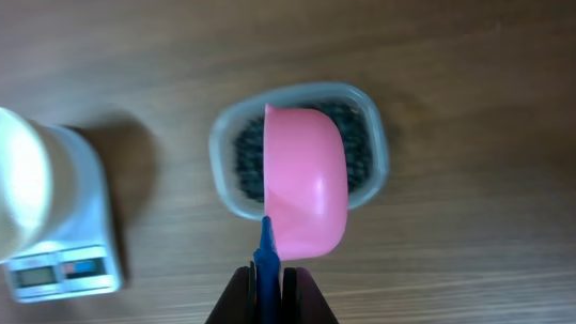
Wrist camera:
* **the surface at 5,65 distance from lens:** 45.6 centimeters
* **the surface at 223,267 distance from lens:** 41.1 centimeters
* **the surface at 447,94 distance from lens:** 37.3 centimeters
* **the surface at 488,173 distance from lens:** 36.8 centimeters
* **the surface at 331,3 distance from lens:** 39.0 centimeters
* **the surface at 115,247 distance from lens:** 43.2 centimeters
